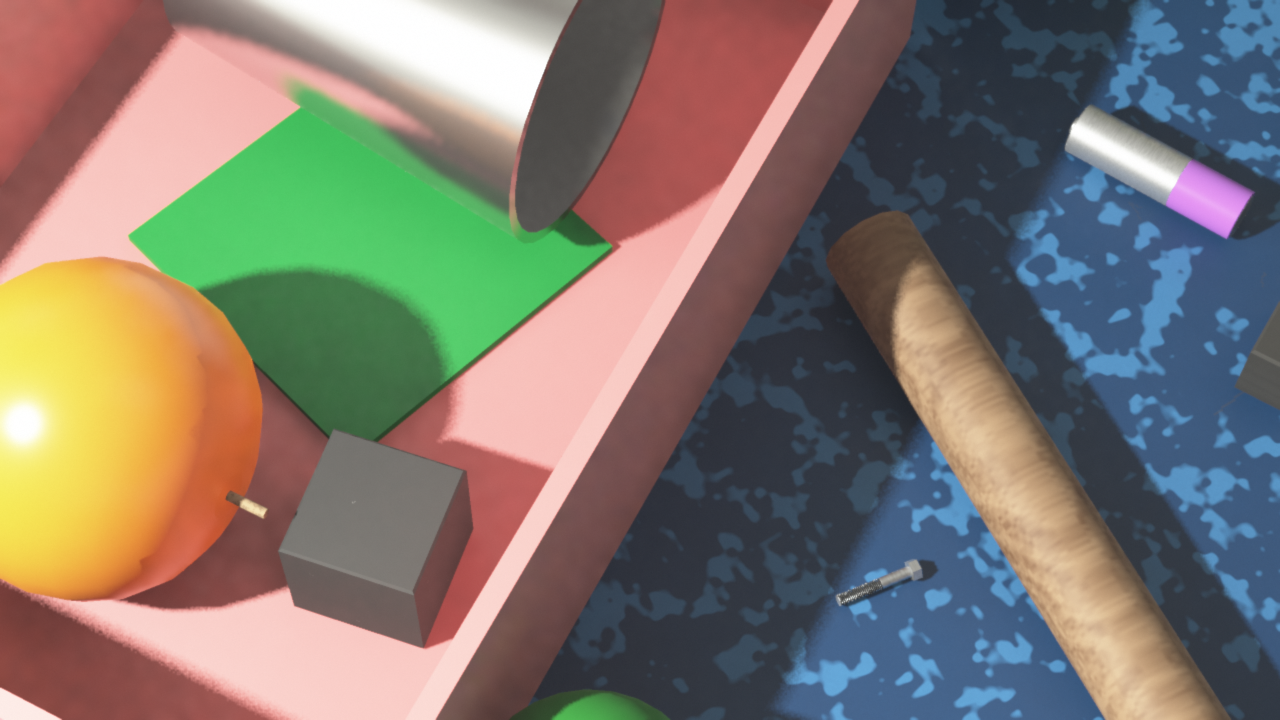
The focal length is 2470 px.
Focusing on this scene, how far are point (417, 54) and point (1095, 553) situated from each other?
0.201 meters

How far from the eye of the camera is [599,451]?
1.799ft

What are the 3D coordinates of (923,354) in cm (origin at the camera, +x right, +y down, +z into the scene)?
(7.1, -0.1, 61.4)

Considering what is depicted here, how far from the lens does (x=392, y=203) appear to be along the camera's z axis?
0.654 m

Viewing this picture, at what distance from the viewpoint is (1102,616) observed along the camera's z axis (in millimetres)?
579

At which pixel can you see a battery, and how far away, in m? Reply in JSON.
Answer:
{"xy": [1159, 171], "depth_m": 0.653}

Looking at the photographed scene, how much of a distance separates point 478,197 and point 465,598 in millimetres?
99

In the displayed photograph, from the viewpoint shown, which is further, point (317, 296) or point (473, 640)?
point (317, 296)

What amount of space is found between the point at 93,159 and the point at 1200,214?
0.296 metres

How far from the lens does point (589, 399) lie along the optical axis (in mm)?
630

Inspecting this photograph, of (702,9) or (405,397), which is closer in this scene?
(405,397)

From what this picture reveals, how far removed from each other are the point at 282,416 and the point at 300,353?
1.7cm

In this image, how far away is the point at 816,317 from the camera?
64.6 centimetres

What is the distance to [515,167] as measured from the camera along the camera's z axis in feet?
1.946

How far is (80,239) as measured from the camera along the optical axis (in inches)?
25.65

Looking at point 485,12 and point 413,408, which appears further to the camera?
point 413,408

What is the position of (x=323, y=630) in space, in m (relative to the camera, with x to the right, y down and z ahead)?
(-0.077, 0.066, 0.599)

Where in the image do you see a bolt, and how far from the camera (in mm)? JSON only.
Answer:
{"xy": [882, 582], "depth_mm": 605}

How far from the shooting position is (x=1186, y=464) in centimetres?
62.6
